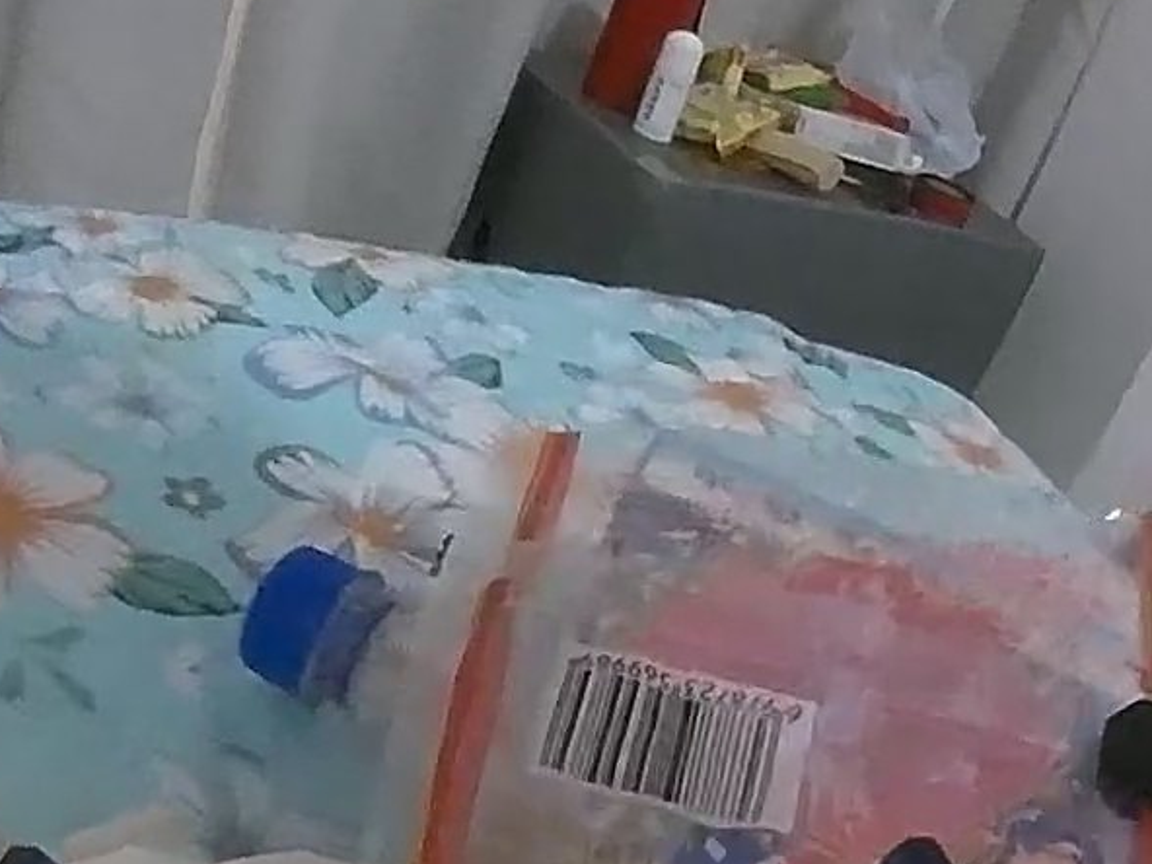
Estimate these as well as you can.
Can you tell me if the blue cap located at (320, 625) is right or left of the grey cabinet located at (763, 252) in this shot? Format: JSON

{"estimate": "left"}

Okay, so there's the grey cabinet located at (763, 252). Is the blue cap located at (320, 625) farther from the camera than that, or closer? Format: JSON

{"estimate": "closer"}

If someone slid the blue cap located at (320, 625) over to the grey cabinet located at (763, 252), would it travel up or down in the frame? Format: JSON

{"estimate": "up"}

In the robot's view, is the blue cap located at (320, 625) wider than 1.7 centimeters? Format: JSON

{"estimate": true}

